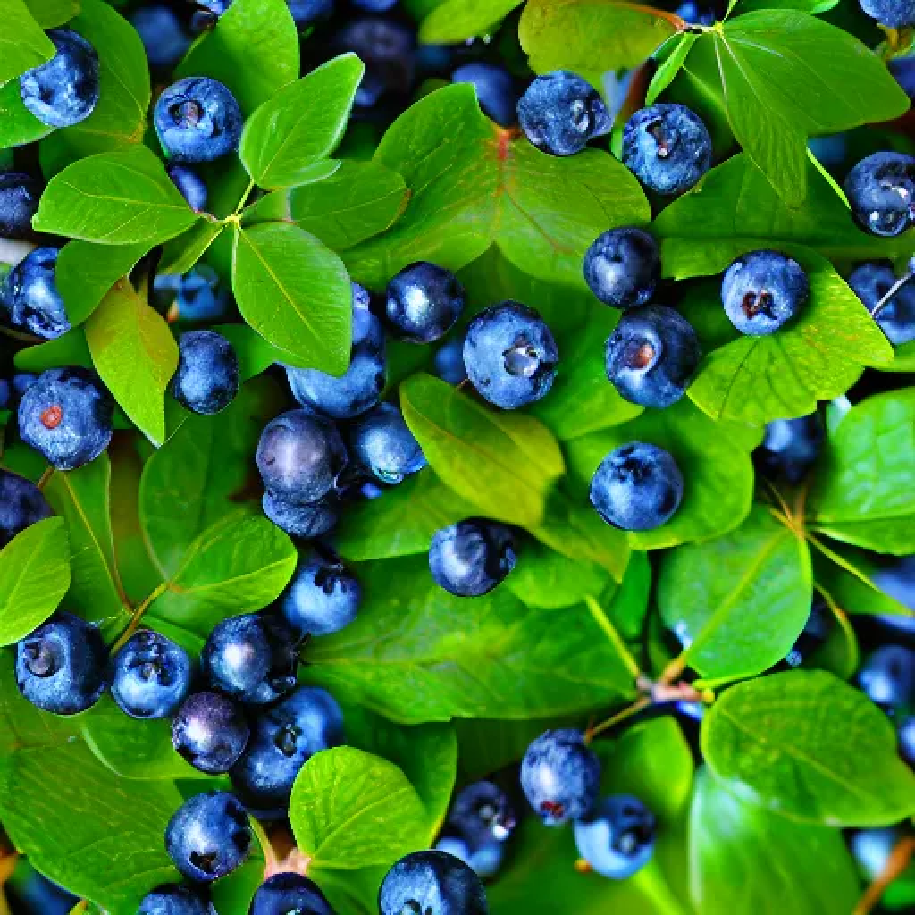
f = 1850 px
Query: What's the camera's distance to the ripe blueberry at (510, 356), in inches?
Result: 9.4 in
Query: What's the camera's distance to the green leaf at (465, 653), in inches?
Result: 9.9 in
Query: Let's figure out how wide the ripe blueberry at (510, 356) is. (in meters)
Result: 0.013 m
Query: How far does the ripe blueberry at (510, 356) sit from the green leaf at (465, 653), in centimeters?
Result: 4.2 cm
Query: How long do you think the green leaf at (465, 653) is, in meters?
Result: 0.042 m
